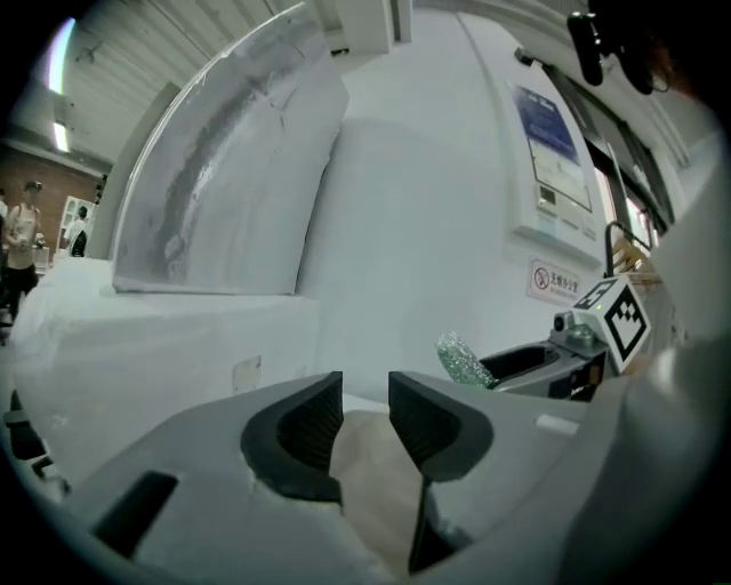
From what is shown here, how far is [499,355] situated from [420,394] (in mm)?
174

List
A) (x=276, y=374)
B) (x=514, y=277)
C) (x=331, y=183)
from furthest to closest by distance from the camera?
(x=331, y=183) > (x=514, y=277) > (x=276, y=374)

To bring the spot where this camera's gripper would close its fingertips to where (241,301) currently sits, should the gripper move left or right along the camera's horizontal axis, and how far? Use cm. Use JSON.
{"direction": "left", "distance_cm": 19.6}

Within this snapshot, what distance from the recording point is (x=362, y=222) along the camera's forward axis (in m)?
0.46

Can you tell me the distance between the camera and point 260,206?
0.26 metres

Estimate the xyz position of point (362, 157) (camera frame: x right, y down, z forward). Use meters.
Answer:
(-0.011, -0.416, 0.463)

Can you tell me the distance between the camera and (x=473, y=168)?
1.354ft

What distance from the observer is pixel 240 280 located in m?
0.25

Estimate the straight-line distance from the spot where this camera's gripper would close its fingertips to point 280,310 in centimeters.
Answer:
23.5

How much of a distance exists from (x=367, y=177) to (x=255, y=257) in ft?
1.27

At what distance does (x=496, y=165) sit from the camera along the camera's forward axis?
15.74 inches

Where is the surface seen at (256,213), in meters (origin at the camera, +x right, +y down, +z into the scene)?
(-0.188, -0.131, 0.253)

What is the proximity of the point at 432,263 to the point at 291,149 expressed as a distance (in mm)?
420

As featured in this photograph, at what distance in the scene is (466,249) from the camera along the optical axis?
41.7cm

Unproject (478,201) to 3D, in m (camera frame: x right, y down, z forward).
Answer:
(0.320, -0.252, 0.412)

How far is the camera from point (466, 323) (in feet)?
1.35

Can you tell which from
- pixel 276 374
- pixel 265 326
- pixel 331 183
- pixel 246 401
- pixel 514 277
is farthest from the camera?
pixel 331 183

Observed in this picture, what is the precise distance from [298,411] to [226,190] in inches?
11.41

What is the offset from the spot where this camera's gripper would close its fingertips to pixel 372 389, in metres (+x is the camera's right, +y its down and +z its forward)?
(0.010, 0.220, 0.325)

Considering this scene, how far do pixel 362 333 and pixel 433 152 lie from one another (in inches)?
22.90

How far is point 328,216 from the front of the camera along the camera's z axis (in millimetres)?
469

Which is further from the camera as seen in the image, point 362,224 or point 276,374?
point 362,224

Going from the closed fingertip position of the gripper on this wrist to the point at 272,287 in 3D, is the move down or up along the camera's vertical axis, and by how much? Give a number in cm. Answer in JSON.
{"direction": "up", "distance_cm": 5.8}

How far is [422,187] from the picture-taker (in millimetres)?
436

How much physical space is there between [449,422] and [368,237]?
444 millimetres

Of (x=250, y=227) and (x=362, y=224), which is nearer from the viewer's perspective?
(x=250, y=227)

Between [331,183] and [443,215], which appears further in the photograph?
[331,183]
